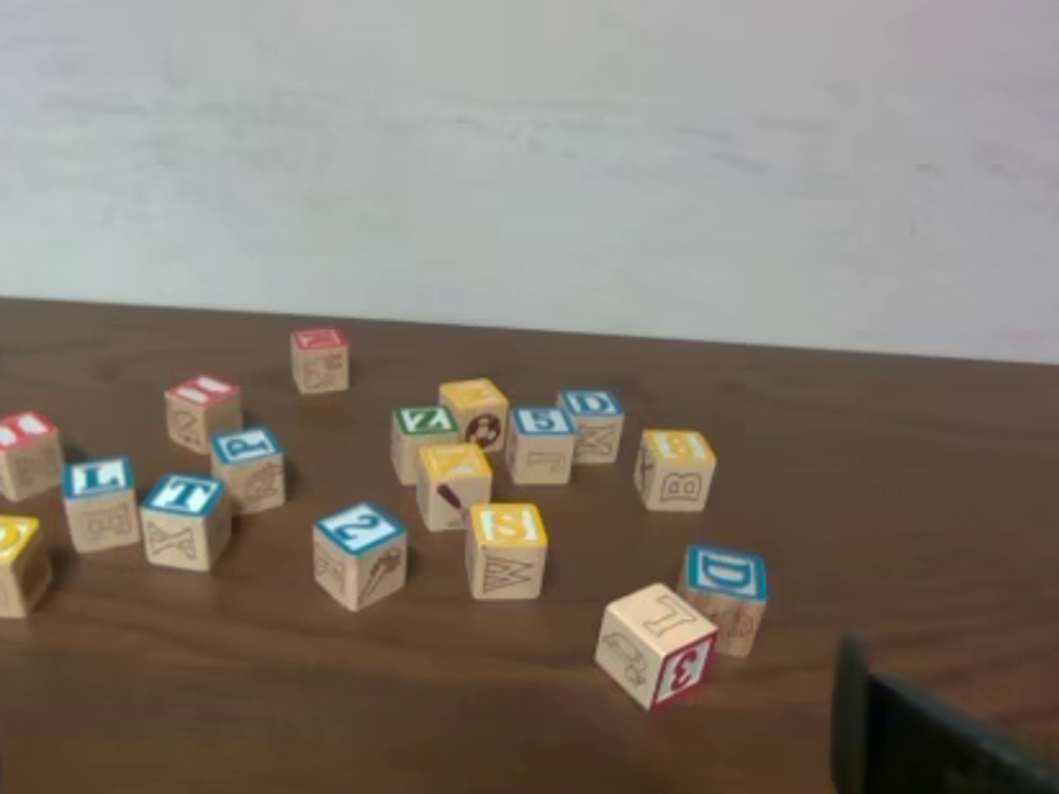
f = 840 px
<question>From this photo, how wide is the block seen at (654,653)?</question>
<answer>4.5 centimetres</answer>
